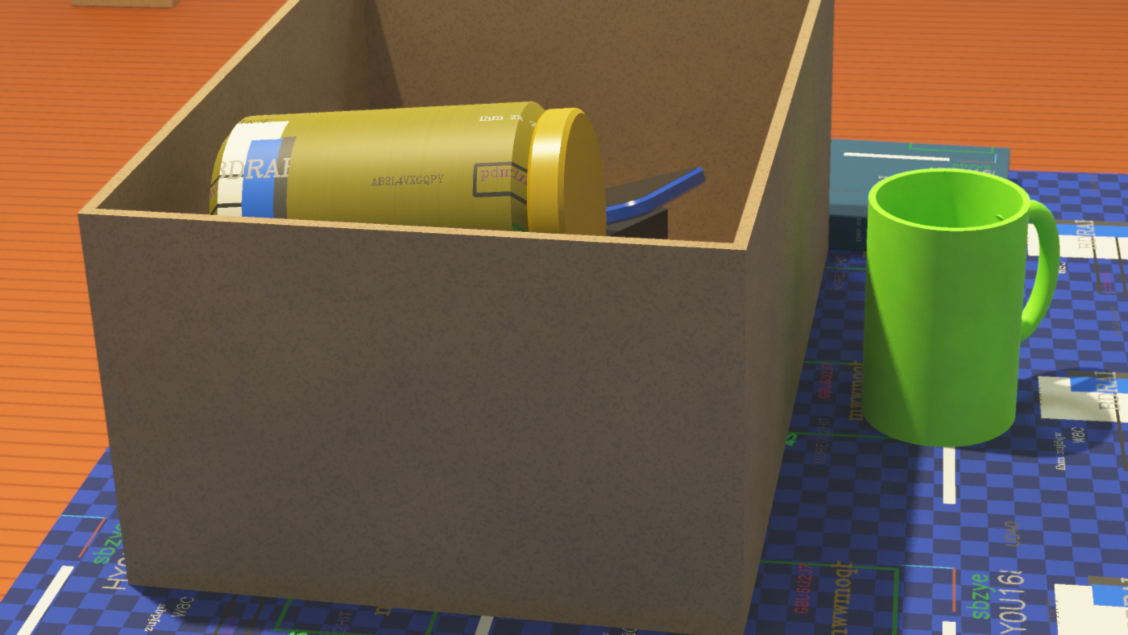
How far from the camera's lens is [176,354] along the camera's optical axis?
0.868 metres

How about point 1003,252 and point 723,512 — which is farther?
point 1003,252

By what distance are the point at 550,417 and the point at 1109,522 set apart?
0.868 ft

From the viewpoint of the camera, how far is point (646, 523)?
860 millimetres

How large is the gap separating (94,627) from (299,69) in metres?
0.323

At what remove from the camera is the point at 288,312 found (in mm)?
850

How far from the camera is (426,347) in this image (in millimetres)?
844

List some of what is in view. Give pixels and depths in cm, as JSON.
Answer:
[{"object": "mug", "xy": [950, 303], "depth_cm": 97.6}]

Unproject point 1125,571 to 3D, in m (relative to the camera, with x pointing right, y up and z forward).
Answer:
(0.233, -0.106, 0.910)

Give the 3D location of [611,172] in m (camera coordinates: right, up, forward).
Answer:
(0.026, 0.080, 1.208)

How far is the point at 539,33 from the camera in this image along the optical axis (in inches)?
46.47

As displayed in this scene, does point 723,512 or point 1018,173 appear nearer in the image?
point 723,512

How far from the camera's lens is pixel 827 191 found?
1175mm

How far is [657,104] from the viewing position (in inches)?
46.65

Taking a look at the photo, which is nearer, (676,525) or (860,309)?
(676,525)

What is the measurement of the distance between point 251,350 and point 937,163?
53.4cm

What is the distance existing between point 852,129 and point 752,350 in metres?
2.473

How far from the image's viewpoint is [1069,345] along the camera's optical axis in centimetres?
109.7
